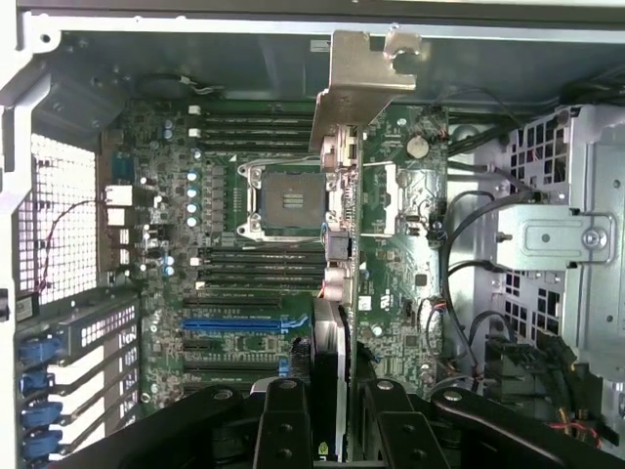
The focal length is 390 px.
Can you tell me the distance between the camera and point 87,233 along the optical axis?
1.005 feet

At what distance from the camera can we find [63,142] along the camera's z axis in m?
0.273

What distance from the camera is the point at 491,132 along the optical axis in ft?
1.203

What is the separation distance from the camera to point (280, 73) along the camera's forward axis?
0.956ft

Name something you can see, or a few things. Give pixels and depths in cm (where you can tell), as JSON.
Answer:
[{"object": "drive cage", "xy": [557, 244], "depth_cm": 28.1}, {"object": "gpu", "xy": [338, 244]}]

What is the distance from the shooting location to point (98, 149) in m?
0.318

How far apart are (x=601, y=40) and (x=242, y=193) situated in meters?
0.275

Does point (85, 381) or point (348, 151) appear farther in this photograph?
point (85, 381)

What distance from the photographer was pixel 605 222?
0.924 ft

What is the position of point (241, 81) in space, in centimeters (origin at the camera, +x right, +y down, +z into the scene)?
(-5.7, -12.8, 31.3)

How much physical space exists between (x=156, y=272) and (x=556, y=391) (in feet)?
1.135

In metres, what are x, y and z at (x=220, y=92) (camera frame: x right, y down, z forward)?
(-0.081, -0.129, 0.337)

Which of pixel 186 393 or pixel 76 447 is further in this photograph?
pixel 186 393

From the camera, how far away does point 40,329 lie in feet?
0.809

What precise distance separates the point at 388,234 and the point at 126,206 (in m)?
0.223

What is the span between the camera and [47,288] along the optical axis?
25.8cm

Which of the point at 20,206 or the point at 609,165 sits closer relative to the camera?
the point at 20,206

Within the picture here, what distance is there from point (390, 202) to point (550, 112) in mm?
163
